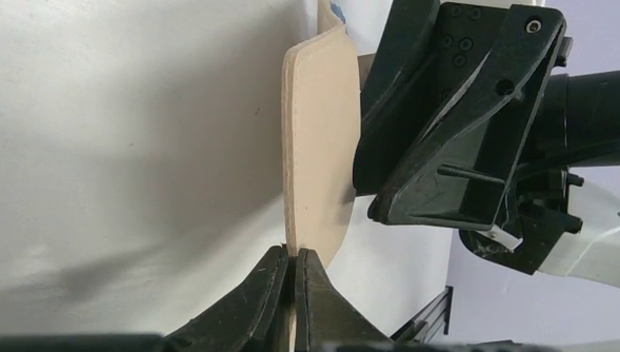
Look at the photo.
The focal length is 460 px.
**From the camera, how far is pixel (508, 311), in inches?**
31.4 in

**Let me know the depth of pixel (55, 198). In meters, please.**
0.136 m

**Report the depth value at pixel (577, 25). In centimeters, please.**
76.2 cm

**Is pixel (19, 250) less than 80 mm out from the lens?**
nope

